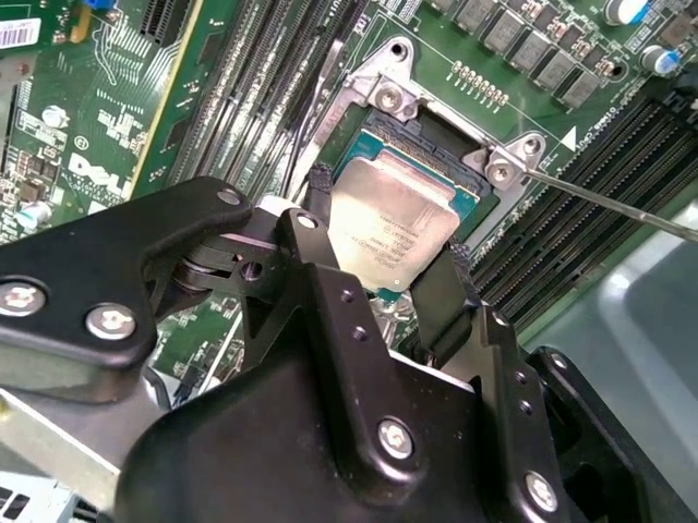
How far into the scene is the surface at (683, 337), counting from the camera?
13.9 centimetres

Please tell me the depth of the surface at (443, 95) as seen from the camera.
14.2 centimetres

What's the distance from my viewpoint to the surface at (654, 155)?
14.7 centimetres

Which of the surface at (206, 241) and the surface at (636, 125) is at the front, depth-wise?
the surface at (206, 241)

